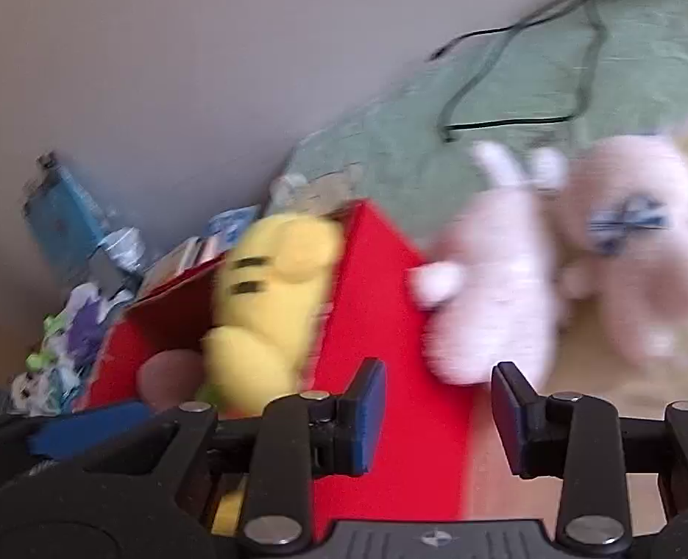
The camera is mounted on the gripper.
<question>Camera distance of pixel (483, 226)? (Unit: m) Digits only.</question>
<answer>0.305</answer>
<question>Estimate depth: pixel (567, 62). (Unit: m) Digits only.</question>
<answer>0.473</answer>
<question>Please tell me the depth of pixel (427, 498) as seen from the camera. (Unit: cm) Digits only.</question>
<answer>27.2</answer>
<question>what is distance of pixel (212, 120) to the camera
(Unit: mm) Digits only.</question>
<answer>827</answer>
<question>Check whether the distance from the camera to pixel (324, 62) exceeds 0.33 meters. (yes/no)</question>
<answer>yes</answer>
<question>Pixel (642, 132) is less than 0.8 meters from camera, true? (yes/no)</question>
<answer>yes</answer>
